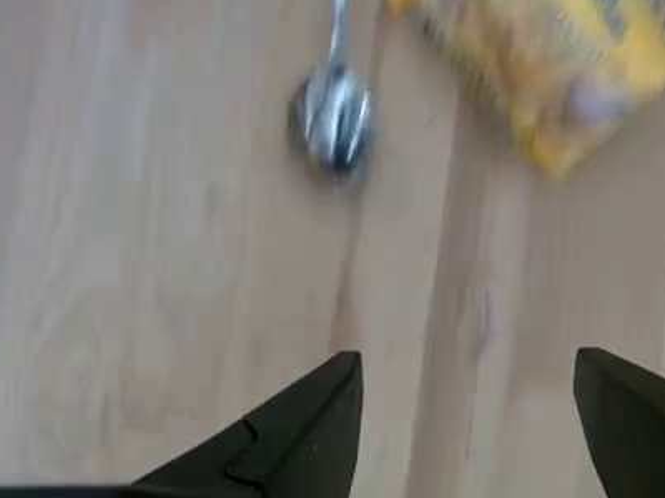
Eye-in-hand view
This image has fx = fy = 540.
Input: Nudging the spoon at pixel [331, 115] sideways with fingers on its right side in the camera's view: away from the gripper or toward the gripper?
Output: away from the gripper
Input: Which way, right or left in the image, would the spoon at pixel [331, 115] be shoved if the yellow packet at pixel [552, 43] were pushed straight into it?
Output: left
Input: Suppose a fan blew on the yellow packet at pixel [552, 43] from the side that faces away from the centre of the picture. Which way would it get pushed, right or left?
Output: left
